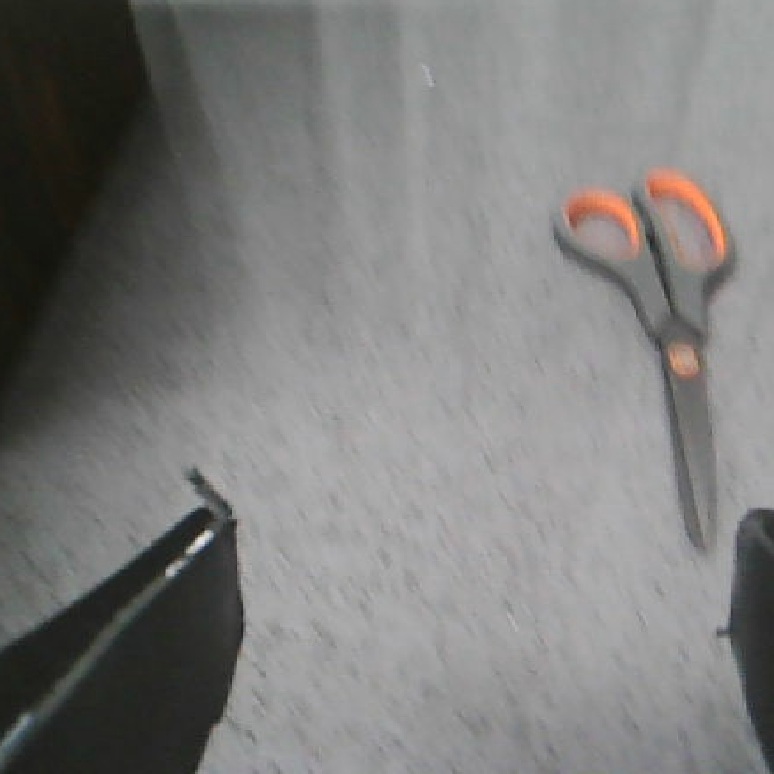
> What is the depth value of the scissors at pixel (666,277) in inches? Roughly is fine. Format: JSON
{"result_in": 15}
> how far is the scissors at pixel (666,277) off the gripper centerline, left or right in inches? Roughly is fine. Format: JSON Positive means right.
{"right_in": 3}
